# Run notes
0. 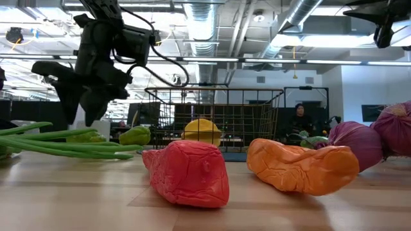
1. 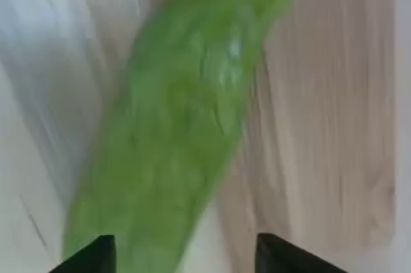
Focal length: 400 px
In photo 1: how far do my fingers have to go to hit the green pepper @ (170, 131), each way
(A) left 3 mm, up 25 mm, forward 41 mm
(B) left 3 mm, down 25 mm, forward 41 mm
A

